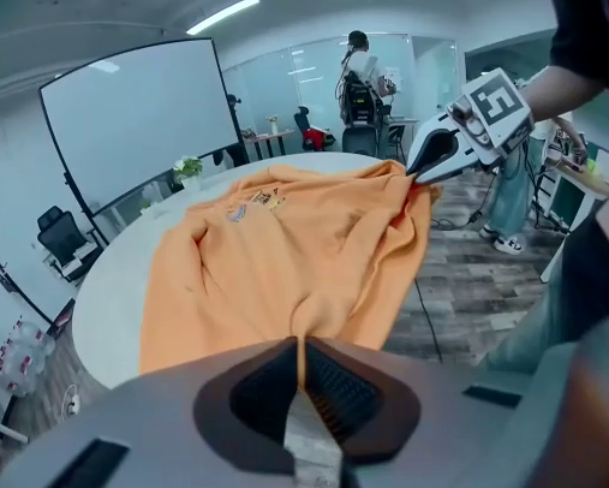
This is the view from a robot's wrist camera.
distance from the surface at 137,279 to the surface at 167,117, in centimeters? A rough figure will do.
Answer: 124
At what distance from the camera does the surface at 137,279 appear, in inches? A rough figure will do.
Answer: 10
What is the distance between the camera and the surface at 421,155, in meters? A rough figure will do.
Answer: 0.23
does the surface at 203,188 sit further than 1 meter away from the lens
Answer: nope
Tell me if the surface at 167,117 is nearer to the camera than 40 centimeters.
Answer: nope
